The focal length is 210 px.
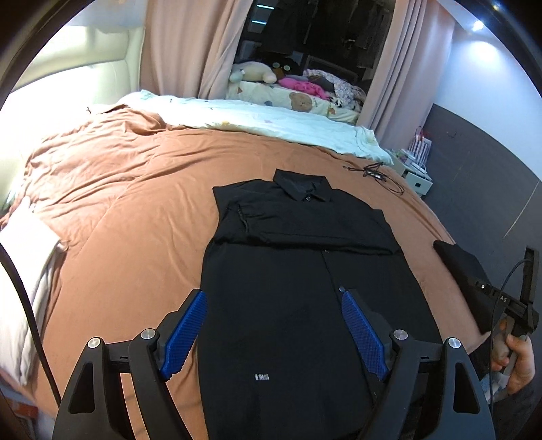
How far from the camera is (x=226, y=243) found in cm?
39.5

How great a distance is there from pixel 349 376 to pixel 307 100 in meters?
1.751

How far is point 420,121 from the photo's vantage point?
4.554 feet

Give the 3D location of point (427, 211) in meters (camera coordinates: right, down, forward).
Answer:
(0.752, -0.105, 0.797)

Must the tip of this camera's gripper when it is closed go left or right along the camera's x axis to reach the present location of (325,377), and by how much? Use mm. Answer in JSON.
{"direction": "right", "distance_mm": 76}

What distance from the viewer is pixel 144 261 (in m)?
0.325

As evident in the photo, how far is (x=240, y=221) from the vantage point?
0.438 meters

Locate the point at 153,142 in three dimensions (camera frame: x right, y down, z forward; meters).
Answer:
(-0.471, -0.359, 0.668)

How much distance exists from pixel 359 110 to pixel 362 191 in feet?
4.312

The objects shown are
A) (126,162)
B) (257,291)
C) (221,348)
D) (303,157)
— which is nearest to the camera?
(221,348)

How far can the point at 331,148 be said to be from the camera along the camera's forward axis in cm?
97.2

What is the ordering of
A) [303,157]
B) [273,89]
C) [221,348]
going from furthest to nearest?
[273,89] → [303,157] → [221,348]

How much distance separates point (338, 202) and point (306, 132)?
600mm

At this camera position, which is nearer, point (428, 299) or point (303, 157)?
point (428, 299)

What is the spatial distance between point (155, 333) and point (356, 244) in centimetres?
46.4

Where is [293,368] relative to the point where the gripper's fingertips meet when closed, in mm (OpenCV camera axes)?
(29, 153, 113)

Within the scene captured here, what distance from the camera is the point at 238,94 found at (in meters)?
1.307

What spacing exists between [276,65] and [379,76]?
0.981 m

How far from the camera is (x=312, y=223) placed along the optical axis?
18.89 inches

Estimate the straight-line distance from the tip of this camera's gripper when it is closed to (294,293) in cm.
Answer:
22.4

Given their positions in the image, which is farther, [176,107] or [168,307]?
[176,107]

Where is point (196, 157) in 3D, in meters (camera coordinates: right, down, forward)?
(-0.251, -0.251, 0.630)

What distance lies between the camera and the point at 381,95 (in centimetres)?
123.7

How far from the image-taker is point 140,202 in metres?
0.428

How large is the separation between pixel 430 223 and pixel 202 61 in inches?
67.75

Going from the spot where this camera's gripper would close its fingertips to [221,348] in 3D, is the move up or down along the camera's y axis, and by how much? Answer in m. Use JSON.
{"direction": "down", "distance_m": 0.122}

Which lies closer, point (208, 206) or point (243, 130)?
point (208, 206)
